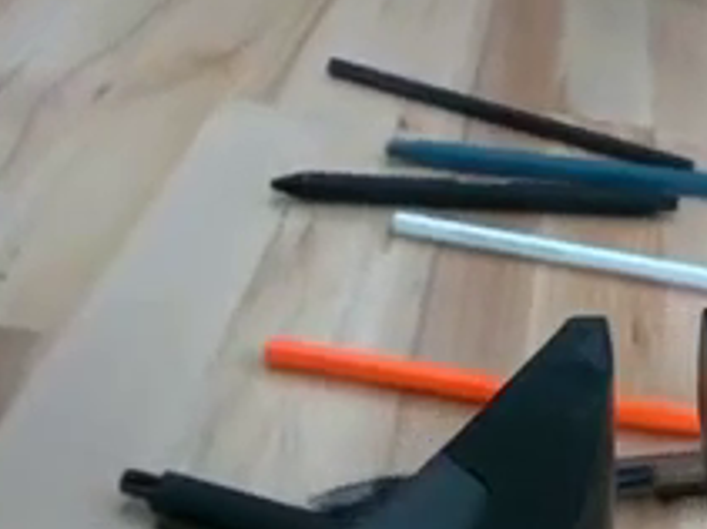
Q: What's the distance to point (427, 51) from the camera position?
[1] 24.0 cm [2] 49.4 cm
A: [2]
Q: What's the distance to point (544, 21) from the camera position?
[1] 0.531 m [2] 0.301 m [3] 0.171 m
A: [1]
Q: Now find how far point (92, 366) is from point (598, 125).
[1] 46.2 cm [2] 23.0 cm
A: [2]
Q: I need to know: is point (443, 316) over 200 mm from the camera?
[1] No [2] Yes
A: [2]
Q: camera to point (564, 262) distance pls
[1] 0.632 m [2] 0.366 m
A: [2]
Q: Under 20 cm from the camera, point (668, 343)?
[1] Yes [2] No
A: [2]
